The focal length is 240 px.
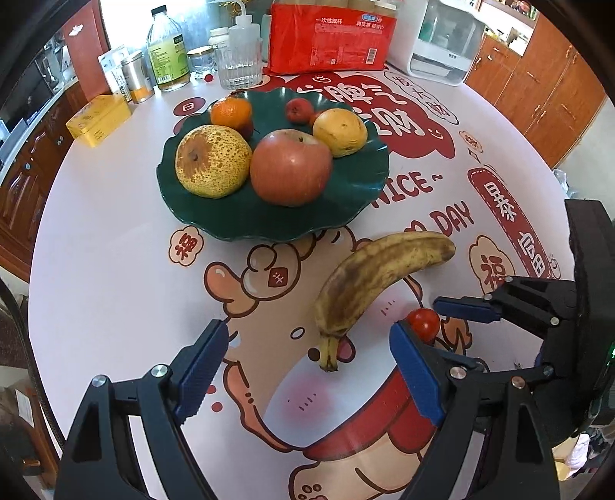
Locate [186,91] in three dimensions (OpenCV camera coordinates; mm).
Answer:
(-223, -316, 314)

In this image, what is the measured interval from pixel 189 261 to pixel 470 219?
30.3 centimetres

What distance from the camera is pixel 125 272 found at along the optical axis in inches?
6.87

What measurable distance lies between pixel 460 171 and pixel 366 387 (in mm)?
302

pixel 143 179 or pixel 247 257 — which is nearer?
pixel 247 257

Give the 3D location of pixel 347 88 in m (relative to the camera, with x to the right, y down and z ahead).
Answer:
(0.072, -0.303, 0.332)

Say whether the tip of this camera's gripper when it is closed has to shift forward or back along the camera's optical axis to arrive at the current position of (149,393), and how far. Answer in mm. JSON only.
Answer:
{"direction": "back", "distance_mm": 72}

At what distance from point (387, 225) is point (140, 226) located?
0.806ft

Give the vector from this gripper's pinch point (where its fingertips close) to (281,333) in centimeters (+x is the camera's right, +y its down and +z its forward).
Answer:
(-1.8, 1.9, 3.7)

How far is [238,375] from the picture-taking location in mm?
152

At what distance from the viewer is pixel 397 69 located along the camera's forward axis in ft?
1.396

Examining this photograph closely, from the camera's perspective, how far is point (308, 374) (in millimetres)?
157

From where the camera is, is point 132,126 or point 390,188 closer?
point 390,188

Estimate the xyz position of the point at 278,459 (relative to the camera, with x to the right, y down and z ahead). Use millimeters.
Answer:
(-20, 146, 127)

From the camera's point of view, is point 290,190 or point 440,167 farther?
point 440,167

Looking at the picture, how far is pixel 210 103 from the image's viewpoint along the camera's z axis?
11.46 inches

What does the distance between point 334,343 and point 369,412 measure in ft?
0.212

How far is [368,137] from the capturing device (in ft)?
0.770

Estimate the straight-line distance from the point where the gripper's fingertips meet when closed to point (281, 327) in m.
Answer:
0.045

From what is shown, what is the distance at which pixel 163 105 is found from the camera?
0.966ft

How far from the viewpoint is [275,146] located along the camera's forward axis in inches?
6.35

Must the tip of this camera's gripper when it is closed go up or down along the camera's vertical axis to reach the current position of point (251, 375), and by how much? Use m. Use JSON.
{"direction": "down", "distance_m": 0.047}

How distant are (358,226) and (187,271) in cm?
15.5

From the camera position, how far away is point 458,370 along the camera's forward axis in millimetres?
68

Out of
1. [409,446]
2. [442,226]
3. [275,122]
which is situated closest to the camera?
[409,446]

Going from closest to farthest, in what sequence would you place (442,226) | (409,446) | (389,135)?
(409,446) < (442,226) < (389,135)

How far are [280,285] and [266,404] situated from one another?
92mm
